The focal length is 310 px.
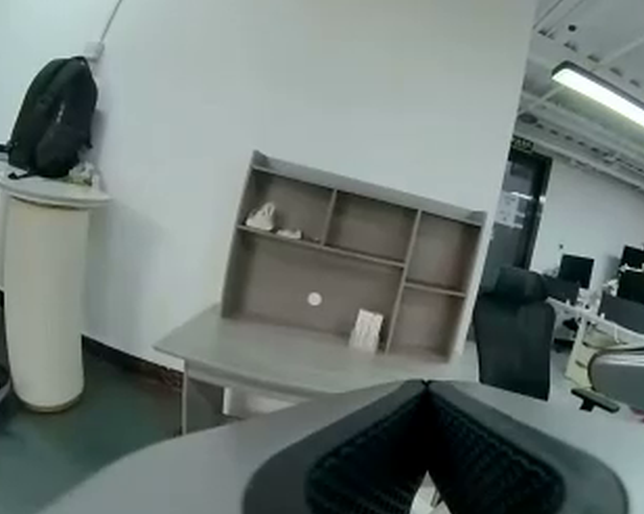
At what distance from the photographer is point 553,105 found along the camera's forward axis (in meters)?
2.27

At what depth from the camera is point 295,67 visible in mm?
1201

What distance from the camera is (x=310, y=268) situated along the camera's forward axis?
1.29 m

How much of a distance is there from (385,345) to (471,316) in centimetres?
43.5

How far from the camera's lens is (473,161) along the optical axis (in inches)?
45.77

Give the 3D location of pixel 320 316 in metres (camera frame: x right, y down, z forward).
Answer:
(-0.009, 0.241, 1.309)

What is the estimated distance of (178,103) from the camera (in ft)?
4.19

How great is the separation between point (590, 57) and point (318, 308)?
2830 millimetres

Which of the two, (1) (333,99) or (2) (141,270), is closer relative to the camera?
(1) (333,99)

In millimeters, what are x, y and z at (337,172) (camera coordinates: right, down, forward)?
(53, -333, 1235)

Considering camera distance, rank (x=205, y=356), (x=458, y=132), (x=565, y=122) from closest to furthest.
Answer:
(x=205, y=356) → (x=458, y=132) → (x=565, y=122)

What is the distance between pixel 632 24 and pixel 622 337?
2.61 m

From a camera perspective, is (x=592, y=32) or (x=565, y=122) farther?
(x=565, y=122)

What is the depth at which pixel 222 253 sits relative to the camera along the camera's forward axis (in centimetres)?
133.3

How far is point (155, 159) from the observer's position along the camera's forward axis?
1.32m

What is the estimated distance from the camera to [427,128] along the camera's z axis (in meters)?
1.17

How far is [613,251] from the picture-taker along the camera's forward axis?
3529 millimetres

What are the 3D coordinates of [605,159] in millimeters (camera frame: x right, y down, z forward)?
(3927, -1372, 3111)

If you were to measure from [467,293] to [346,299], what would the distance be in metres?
0.48

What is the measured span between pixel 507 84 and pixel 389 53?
1.794 feet

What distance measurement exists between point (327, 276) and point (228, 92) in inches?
33.55

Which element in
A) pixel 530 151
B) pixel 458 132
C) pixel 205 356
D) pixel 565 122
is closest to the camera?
pixel 205 356

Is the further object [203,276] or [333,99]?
[203,276]
